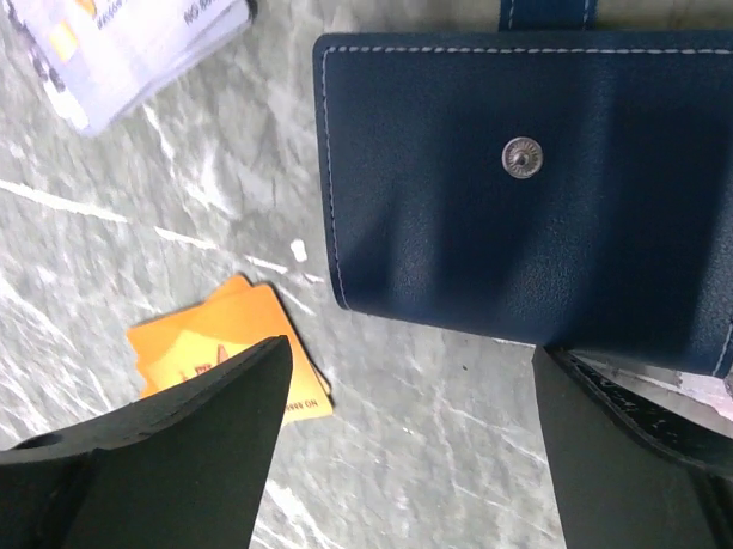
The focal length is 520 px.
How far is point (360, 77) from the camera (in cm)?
12.0
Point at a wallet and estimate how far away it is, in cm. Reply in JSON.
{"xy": [555, 164], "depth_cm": 11.3}
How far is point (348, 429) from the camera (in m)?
0.195
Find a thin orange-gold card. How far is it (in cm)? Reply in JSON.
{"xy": [182, 343], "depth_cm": 20.6}
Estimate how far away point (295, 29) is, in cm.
14.0
